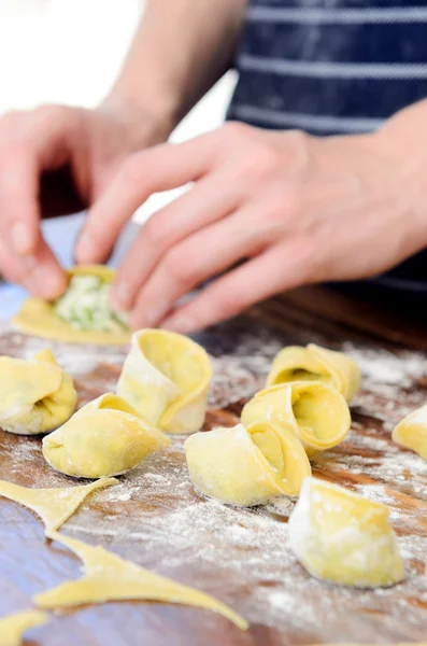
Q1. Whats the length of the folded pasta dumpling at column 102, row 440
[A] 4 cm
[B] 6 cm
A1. A

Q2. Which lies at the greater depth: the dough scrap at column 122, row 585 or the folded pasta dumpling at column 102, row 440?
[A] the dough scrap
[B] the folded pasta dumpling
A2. B

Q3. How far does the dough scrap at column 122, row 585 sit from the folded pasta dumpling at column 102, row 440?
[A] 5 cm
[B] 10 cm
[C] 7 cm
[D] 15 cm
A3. C

